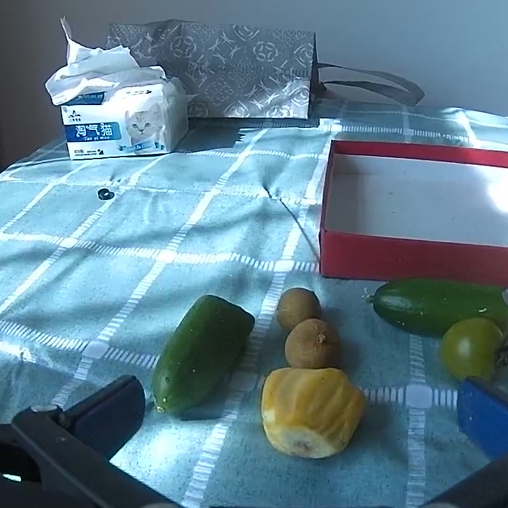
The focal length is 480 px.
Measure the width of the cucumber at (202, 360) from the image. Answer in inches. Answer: 1.4 inches
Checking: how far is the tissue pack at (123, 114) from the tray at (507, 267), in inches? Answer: 16.2 inches
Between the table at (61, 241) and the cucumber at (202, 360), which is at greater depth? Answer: the table
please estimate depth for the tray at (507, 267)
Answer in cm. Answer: 28.9 centimetres
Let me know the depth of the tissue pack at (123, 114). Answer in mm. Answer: 476 millimetres
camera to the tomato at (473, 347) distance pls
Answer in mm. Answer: 220 millimetres
